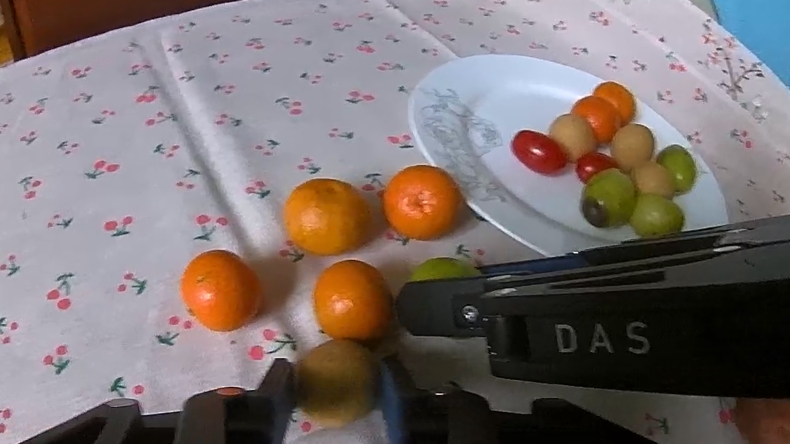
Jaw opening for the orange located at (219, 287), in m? 0.030 meters
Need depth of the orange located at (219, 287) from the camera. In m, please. 0.168 meters
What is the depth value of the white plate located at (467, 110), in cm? 28.2 centimeters
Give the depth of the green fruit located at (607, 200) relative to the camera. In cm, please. 21.4 centimeters
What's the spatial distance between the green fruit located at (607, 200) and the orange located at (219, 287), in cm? 18.0 centimeters
